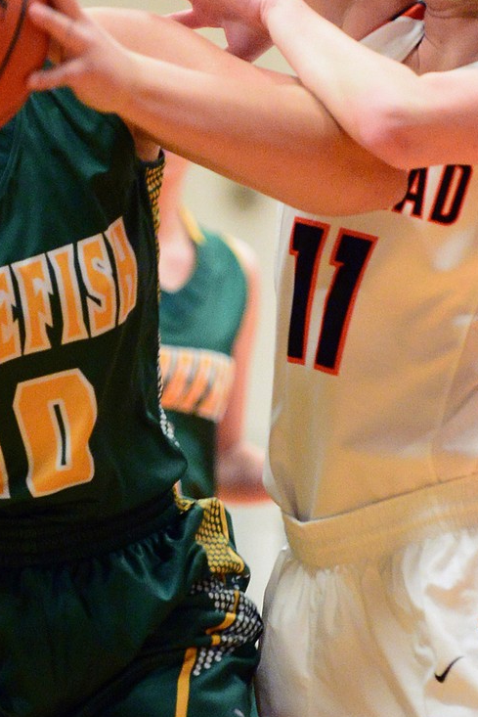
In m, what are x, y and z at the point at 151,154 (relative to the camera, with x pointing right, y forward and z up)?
(-0.12, 5.72, 0.28)

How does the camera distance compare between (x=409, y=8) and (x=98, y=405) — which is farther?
(x=409, y=8)

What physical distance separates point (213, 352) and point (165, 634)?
15.3ft

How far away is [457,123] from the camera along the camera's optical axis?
5473 millimetres

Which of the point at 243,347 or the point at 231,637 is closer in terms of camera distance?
the point at 231,637

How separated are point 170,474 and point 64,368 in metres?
0.36

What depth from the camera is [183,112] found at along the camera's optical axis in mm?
5074

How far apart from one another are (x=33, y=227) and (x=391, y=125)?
0.49 meters

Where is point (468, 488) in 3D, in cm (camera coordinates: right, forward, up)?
(32, 585, -18)

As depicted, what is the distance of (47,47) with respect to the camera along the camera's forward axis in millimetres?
4957

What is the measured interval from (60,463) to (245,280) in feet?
17.8

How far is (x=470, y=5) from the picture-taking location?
6087mm

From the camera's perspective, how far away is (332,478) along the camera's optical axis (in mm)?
5979

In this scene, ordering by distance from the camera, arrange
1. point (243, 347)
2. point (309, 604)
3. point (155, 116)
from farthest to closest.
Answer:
point (243, 347) → point (309, 604) → point (155, 116)

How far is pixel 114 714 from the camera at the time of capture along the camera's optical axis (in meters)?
5.41

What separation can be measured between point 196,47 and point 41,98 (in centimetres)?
29

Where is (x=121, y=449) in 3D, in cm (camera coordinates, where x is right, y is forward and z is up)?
(-16, 556, -12)

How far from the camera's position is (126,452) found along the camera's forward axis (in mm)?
5571

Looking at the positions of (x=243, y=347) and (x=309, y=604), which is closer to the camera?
(x=309, y=604)

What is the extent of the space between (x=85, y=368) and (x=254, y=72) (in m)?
0.45

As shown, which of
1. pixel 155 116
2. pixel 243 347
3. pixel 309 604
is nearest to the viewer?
pixel 155 116

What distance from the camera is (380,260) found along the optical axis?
5.91 m

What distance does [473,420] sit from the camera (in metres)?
5.88
